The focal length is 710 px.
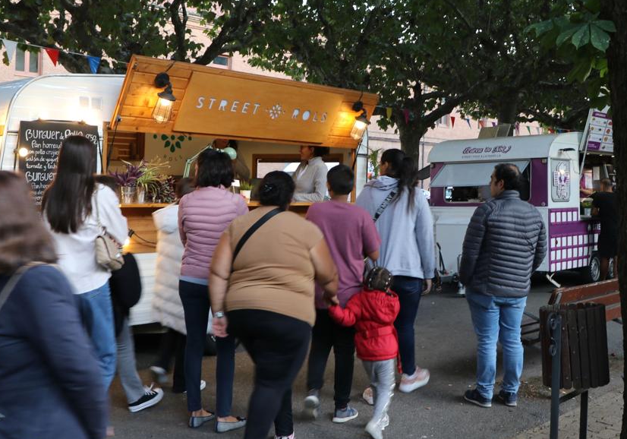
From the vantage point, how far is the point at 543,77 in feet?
45.6

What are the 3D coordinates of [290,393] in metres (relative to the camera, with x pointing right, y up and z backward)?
(-0.14, -1.04, -4.28)

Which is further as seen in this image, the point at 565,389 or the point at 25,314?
the point at 565,389

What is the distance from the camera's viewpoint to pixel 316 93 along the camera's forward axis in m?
9.15

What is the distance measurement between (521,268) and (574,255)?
24.1 ft

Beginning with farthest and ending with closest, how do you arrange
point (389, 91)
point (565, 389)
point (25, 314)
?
point (389, 91) > point (565, 389) > point (25, 314)

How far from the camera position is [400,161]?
552 cm

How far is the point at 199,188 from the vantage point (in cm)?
477

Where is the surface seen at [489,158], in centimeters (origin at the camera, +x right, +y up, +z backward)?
(306, 107, -1240)

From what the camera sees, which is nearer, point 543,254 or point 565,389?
point 565,389

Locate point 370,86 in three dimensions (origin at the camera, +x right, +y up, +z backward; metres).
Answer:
(1.32, 3.06, -16.26)

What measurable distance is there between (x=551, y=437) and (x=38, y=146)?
4801 mm

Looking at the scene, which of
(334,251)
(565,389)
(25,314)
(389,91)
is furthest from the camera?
(389,91)

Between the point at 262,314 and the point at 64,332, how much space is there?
70.0 inches

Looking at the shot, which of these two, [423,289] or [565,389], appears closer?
[565,389]

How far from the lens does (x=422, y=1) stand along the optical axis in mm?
13415

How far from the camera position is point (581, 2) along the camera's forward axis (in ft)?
13.0

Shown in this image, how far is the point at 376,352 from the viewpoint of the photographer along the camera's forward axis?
14.9ft

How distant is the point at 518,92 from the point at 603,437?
410 inches

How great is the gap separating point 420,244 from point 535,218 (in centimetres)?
87

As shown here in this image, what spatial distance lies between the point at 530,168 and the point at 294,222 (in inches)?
340

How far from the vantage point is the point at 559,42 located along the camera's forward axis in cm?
356

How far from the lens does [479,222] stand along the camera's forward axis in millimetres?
5301
